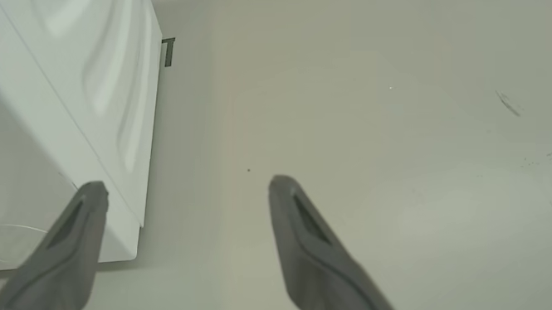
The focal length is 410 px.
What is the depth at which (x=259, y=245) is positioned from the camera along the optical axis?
0.480 meters

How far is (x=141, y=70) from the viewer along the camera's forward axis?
21.47 inches

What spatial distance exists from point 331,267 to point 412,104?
0.535m

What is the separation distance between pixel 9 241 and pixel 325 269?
0.416 meters

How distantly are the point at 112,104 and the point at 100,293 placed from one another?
0.220 m

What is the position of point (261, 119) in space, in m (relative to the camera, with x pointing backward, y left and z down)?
(-0.597, 0.021, -0.051)

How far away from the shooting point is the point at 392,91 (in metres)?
0.611

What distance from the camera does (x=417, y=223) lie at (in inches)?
19.20

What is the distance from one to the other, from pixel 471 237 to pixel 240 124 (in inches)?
11.93

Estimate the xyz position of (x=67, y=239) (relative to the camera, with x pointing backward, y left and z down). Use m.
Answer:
(-0.083, 0.044, 0.019)

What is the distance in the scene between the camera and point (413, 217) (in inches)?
19.35

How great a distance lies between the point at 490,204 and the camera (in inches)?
19.51

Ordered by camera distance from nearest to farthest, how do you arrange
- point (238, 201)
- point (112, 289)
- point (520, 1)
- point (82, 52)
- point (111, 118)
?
point (82, 52) → point (111, 118) → point (112, 289) → point (238, 201) → point (520, 1)

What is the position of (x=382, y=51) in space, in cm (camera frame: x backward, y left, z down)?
(-66.1, -15.6, -15.7)

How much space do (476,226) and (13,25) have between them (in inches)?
18.73

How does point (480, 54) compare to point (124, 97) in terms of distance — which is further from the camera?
point (480, 54)

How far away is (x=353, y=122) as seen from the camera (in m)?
0.581

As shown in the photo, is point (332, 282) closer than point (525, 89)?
Yes

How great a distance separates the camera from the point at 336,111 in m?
0.595

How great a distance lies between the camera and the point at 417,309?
17.05 inches

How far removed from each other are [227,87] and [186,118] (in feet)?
0.283

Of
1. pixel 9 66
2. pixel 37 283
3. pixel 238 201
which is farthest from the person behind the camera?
pixel 238 201

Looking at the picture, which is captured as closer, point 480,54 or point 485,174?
point 485,174
